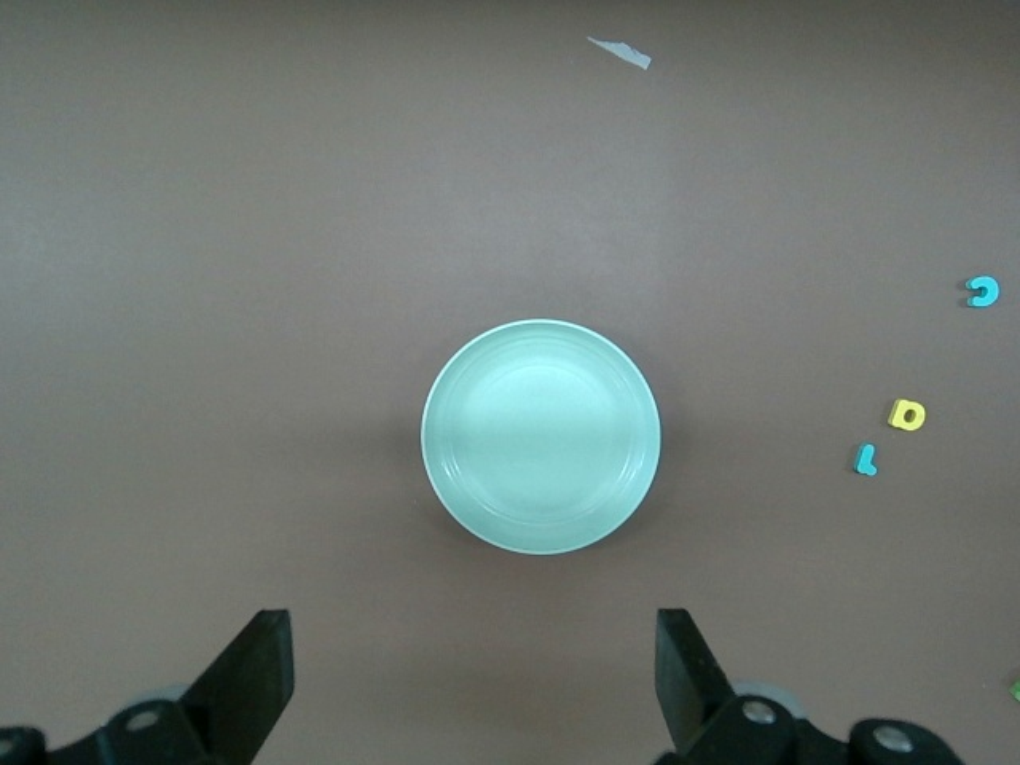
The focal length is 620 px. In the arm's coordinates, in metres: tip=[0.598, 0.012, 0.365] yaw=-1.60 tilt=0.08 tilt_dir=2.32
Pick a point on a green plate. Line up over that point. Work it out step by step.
Green plate: pixel (539, 421)
Spot straight below the gripper: (526, 401)
Gap right in the picture ≈ 0.011 m
Gap up in the picture ≈ -0.018 m
Picture right, in the arm's axes = (cos(yaw), sin(yaw)) = (cos(-1.60), sin(-1.60)) = (-0.029, -1.000)
Picture up, in the arm's axes = (-sin(yaw), cos(yaw)) = (1.000, -0.029)
Move = gap right * picture right + gap up * picture up = 0.011 * (-0.029, -1.000) + (-0.018) * (1.000, -0.029) = (-0.018, -0.010) m
Target = tip + move = (0.598, 0.012) + (-0.018, -0.010) = (0.580, 0.002) m
Length of the move = sqrt((-0.018)^2 + (-0.010)^2) = 0.021 m
Lined up before the move (within 0.02 m)? 0.021 >= 0.02, so no
